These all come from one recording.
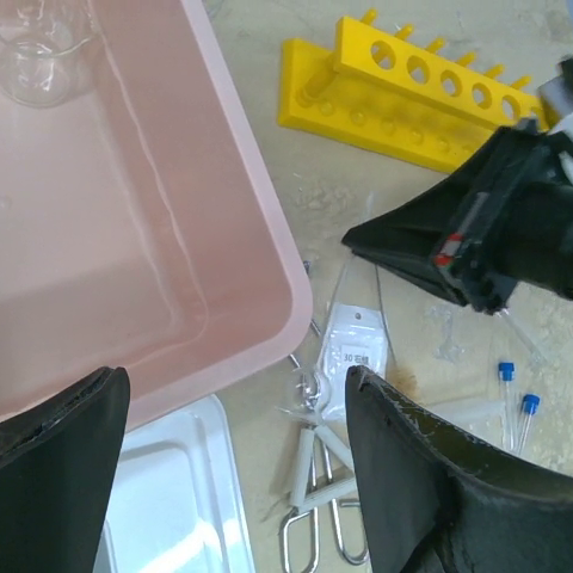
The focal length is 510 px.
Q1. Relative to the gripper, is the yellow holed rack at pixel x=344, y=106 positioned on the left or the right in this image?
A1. right

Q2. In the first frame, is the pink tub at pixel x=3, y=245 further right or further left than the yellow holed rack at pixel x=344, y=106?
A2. left

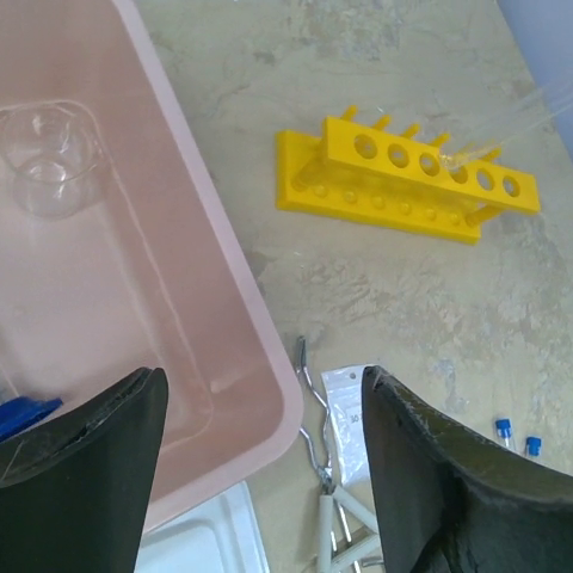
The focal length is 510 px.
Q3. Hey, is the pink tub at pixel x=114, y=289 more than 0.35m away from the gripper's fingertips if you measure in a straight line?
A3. no

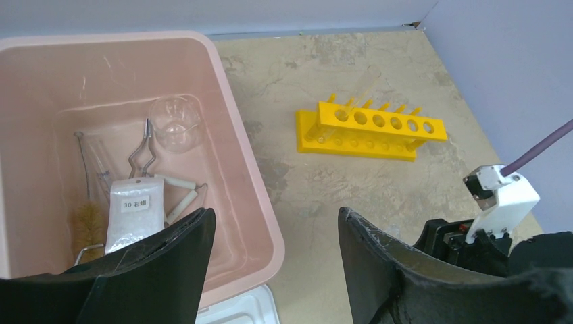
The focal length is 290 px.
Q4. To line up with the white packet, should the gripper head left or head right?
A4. left

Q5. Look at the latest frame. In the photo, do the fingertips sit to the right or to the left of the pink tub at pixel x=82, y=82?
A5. right

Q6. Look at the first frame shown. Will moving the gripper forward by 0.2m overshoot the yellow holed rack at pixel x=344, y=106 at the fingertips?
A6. no

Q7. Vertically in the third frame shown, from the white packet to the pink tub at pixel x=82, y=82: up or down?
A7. up

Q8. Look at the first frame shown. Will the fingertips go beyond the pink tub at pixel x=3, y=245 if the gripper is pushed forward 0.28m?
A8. yes

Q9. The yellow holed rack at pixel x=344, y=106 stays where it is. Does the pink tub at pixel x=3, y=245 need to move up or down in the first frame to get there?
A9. up

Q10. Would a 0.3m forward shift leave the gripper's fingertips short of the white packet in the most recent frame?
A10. no

